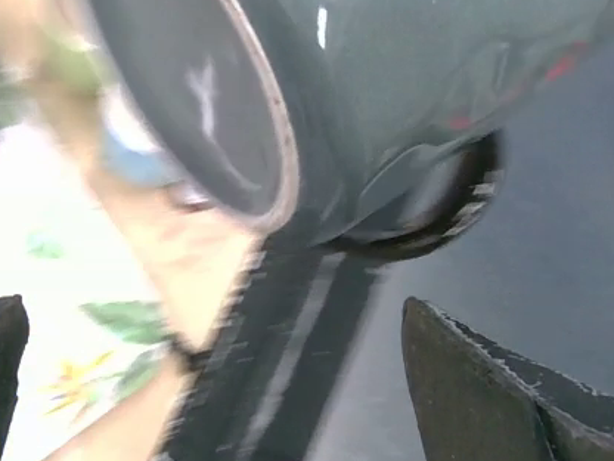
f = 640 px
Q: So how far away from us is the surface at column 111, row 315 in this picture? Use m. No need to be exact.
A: about 0.47 m
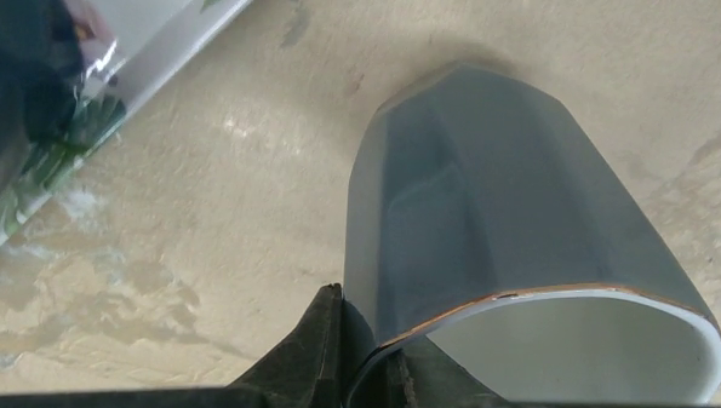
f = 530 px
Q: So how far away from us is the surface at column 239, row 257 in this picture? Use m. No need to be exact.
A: about 0.22 m
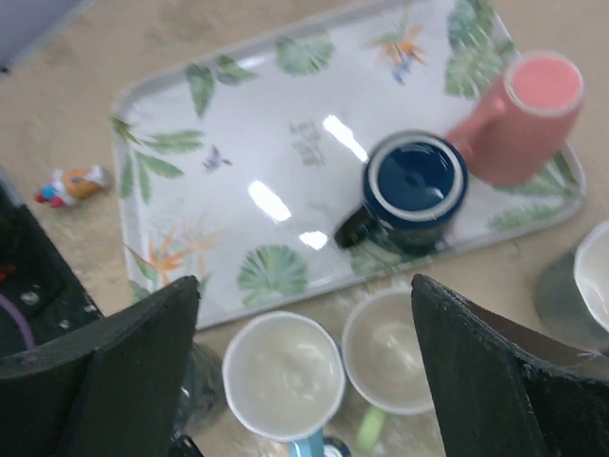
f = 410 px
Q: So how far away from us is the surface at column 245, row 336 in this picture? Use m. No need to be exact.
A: about 0.29 m
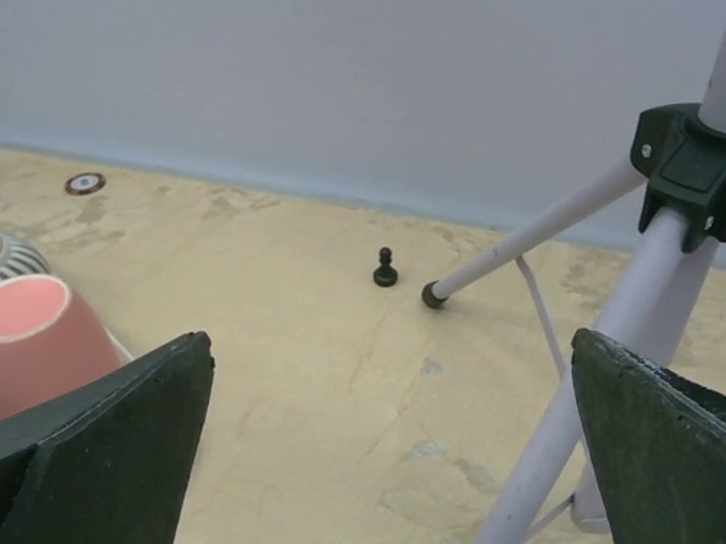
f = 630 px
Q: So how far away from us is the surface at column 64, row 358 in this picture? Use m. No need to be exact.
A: about 0.36 m
